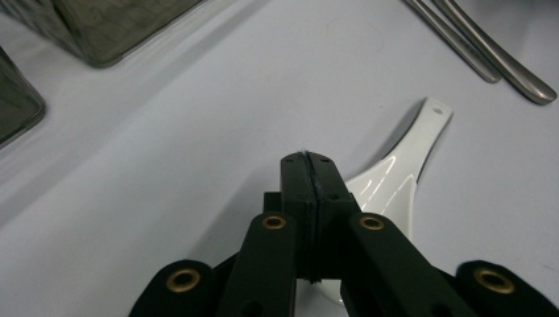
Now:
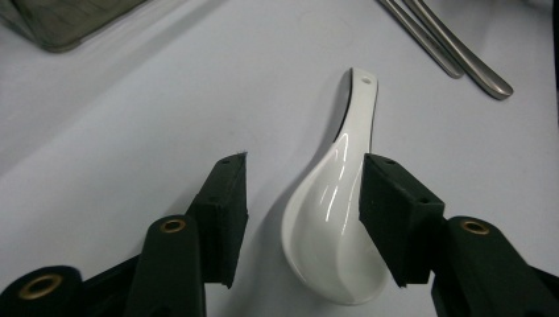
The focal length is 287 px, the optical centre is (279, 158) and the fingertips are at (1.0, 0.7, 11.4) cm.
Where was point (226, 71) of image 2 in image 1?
[257, 82]
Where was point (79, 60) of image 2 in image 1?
[121, 74]
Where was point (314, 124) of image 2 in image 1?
[345, 134]
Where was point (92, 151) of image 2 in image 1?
[134, 161]
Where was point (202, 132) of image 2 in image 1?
[235, 142]
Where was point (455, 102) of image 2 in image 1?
[491, 108]
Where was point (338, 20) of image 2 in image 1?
[367, 26]
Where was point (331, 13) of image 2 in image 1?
[360, 19]
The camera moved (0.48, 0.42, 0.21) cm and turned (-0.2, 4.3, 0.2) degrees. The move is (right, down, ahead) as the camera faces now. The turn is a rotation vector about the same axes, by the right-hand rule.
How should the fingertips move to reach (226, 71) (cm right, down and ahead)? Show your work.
Same point in image 1: (257, 82)
Lens distortion: small
Corrected for the turn = (257, 82) rotated by (0.2, -4.3, -0.2) degrees = (235, 80)
Shift in x = 235 - 226 = 9 px, too small to triangulate
Depth ~ 15.8 cm
Right of the camera = (x - centre x) * depth / focal length = (226 - 279) * 15.8 / 287 = -2.9 cm
Down from the camera = (y - centre y) * depth / focal length = (71 - 158) * 15.8 / 287 = -4.8 cm
Offset = (right, down, depth) - fingertips = (-2.9, -4.8, 15.8) - (1.0, 0.7, 11.4) = (-3.9, -5.5, 4.4) cm
Is that point where the fingertips would close? no
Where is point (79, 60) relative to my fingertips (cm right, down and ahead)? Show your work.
Same point in image 1: (121, 74)
Lens distortion: small
Corrected for the turn = (121, 74) rotated by (0.2, -4.3, -0.2) degrees = (91, 70)
Shift in x = 91 - 79 = 12 px
Pixels from centre = 91 - 279 = -188 px
Depth = (focal length * move right - pixels from centre * move ahead) / shift = (287 * 0.48 - (-188) * 0.21) / 12 = (137.76 - (-39.48)) / 12 = 177.24 / 12 = 14.8 cm
Right of the camera = (x - centre x) * depth / focal length = (79 - 279) * 14.8 / 287 = -10.3 cm
Down from the camera = (y - centre y) * depth / focal length = (60 - 158) * 14.8 / 287 = -5.1 cm
Offset = (right, down, depth) - fingertips = (-10.3, -5.1, 14.8) - (1.0, 0.7, 11.4) = (-11.3, -5.8, 3.4) cm
Is that point where the fingertips would close? no
